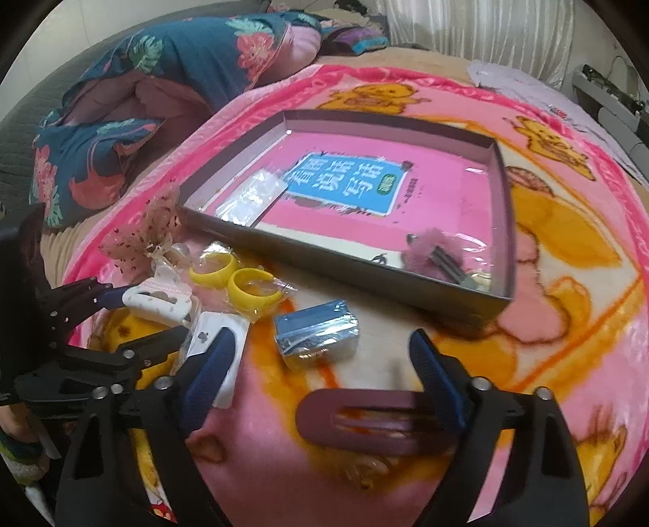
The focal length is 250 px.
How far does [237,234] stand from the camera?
18.1 cm

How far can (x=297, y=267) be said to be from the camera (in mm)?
182

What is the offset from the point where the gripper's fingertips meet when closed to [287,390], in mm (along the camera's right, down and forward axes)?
(-22, 36, 3)

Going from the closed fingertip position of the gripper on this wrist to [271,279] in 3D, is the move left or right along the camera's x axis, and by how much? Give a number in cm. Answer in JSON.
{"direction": "left", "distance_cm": 3.7}

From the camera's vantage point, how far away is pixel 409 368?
133 millimetres

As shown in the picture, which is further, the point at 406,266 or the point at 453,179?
the point at 453,179

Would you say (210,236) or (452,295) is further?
(210,236)

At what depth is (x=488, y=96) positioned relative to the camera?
37.7 centimetres

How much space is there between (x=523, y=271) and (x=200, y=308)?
0.254 meters

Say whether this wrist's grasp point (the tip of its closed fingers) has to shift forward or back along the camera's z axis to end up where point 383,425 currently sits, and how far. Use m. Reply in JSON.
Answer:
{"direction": "back", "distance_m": 0.032}

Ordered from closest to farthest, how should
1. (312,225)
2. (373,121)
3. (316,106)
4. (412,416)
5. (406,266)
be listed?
(412,416), (406,266), (312,225), (373,121), (316,106)

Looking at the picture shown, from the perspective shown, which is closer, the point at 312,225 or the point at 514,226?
the point at 514,226

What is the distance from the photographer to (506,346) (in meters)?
0.128

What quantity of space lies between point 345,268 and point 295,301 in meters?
0.044

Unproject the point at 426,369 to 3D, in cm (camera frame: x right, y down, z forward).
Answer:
(4.4, 4.3, 9.1)

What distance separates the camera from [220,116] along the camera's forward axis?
0.412 meters

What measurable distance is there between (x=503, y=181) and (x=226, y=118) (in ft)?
1.614

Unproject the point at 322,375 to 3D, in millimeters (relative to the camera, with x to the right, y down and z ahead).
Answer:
(0, 65, 137)

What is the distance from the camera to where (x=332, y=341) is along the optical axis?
124mm

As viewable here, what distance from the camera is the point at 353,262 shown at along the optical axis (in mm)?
142

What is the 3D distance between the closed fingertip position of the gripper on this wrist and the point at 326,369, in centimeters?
2.7

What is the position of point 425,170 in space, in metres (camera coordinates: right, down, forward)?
(0.112, -0.105, 0.240)

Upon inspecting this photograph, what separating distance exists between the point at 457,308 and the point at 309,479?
130 millimetres

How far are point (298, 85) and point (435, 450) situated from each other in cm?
66.0

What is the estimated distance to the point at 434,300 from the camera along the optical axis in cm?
13.6

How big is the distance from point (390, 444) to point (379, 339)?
68mm

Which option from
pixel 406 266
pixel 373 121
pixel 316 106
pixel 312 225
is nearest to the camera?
pixel 406 266
